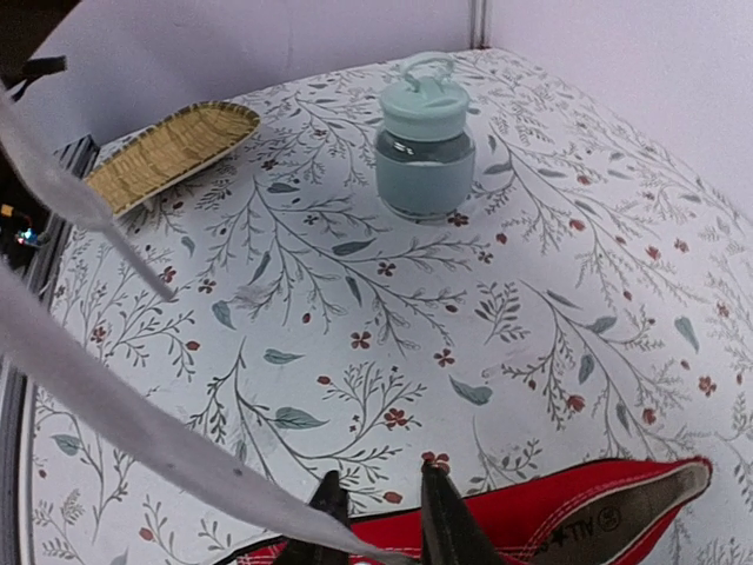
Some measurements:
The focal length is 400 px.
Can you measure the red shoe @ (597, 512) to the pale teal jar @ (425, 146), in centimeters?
25.3 cm
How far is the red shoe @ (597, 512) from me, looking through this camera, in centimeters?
15.5 cm
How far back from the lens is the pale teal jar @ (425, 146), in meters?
0.274 m
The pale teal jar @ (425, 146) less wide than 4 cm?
no
